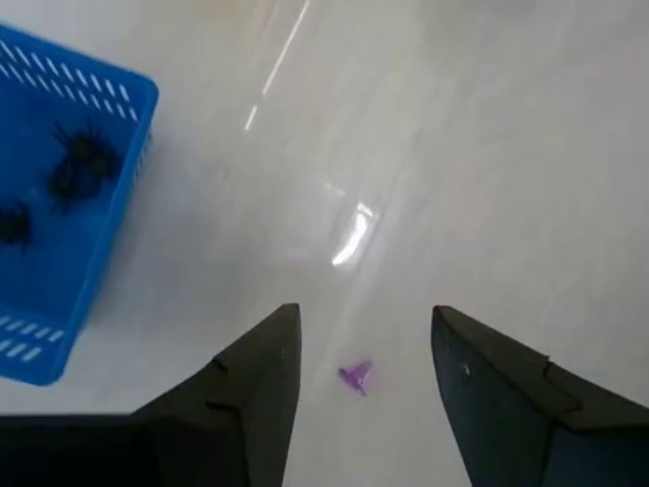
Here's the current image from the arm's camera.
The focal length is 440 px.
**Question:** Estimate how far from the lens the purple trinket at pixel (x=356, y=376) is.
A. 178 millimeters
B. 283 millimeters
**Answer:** B

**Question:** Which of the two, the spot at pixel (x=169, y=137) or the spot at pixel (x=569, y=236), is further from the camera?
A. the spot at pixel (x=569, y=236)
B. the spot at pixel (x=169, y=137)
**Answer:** A

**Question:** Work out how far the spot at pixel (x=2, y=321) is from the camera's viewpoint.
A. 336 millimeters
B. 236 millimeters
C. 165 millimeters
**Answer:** B

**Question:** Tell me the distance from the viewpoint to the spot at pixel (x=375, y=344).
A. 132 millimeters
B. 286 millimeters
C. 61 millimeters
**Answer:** B

